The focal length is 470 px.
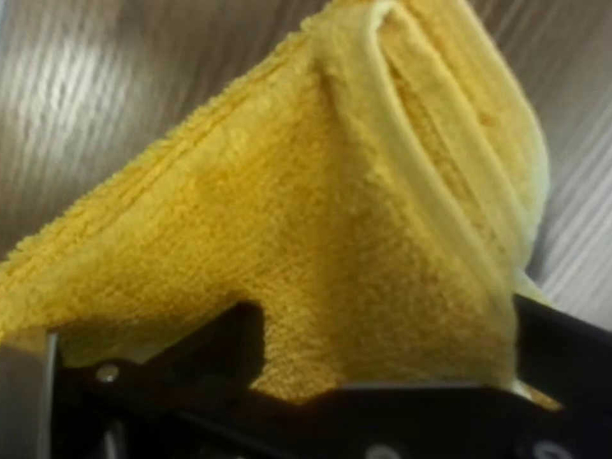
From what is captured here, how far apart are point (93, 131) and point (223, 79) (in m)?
0.04

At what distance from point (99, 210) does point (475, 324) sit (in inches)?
4.10

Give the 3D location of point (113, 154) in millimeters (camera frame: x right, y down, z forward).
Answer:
(-51, -20, 122)

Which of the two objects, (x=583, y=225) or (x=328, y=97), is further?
(x=583, y=225)

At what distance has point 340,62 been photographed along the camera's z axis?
11.5 cm

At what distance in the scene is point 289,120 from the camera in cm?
11.8

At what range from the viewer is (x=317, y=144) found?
0.12 meters

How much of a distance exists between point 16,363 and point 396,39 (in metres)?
0.11

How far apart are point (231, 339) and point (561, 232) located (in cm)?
10.3

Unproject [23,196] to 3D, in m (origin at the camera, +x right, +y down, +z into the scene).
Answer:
(-0.077, -0.009, 0.123)

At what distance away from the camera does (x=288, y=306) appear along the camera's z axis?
0.445 feet

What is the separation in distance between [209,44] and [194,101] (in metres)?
0.01

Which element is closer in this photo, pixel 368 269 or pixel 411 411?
pixel 411 411

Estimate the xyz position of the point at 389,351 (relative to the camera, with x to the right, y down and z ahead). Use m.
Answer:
(0.024, 0.035, 0.136)

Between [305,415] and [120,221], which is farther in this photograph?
[120,221]

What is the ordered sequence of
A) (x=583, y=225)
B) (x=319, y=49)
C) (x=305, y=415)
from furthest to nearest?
(x=583, y=225) → (x=319, y=49) → (x=305, y=415)

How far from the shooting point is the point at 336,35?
0.373 feet

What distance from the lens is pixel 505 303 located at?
0.13m

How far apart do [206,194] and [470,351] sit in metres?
0.08

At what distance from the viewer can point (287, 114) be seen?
0.12 m

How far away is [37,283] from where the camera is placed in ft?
0.38

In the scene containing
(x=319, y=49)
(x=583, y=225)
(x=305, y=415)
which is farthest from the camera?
(x=583, y=225)

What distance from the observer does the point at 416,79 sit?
0.12 m
